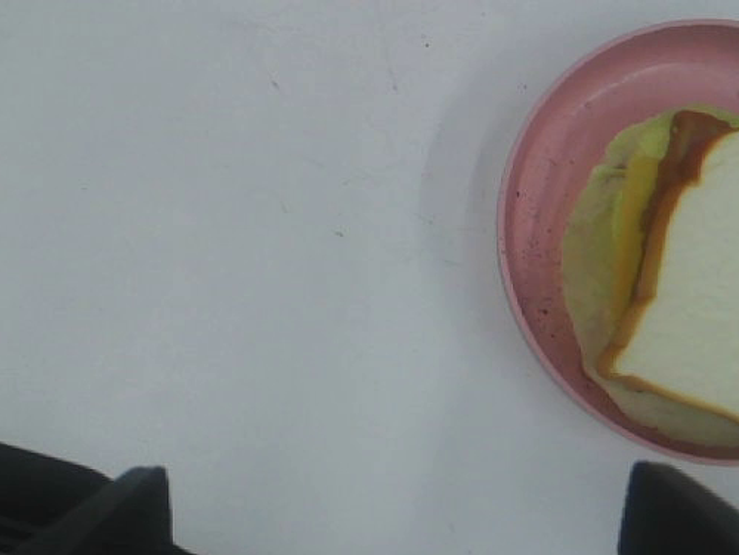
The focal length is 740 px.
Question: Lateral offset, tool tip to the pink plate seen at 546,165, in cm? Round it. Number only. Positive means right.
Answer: 8

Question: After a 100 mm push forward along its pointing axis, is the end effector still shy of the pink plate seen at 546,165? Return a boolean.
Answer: true

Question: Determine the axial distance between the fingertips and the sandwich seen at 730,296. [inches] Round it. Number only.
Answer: 8

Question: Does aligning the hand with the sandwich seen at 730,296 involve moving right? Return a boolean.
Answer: true

